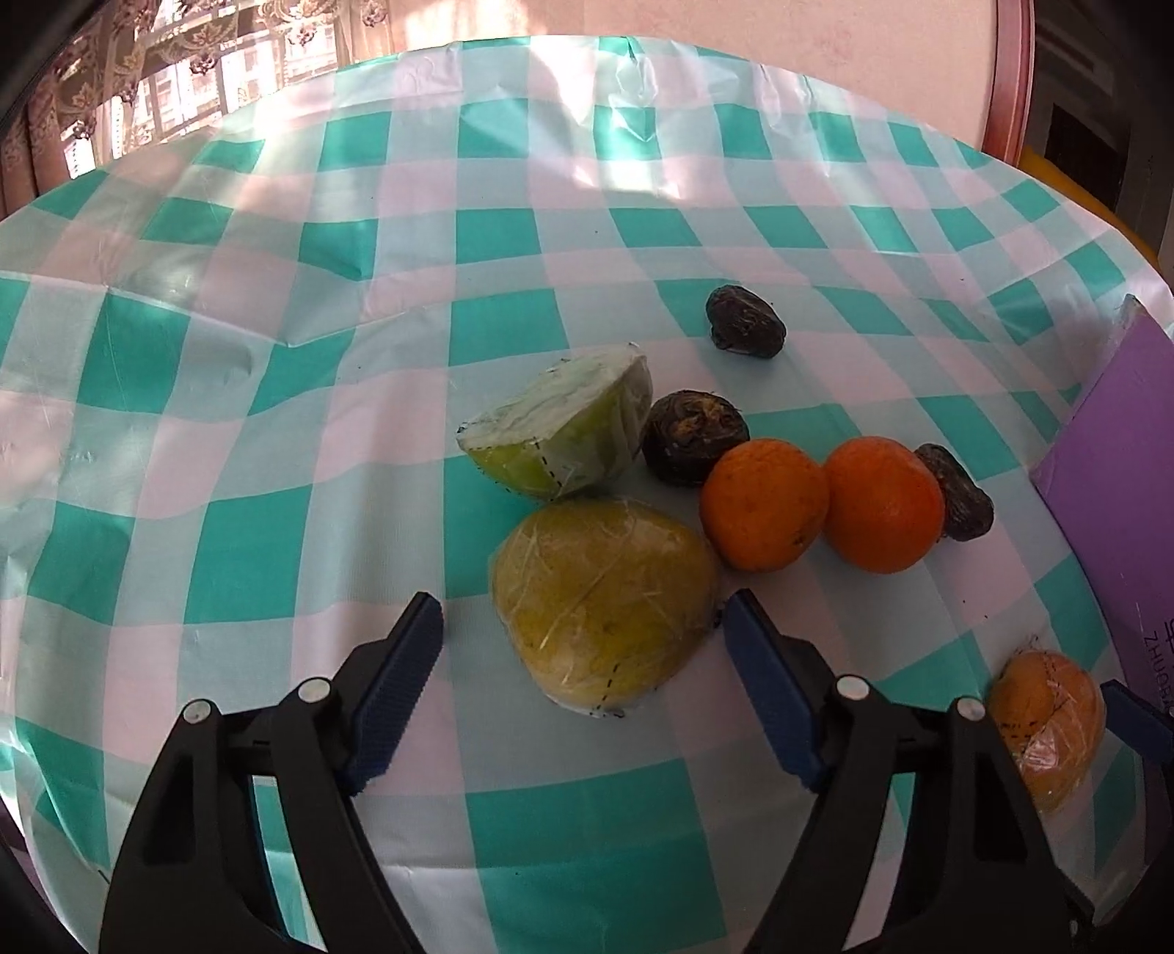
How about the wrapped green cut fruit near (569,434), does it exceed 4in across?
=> No.
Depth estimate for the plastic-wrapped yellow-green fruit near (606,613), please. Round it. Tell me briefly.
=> The camera is 4in from the plastic-wrapped yellow-green fruit near (606,613).
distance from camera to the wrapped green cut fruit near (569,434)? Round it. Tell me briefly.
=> The wrapped green cut fruit near (569,434) sits about 4in away.
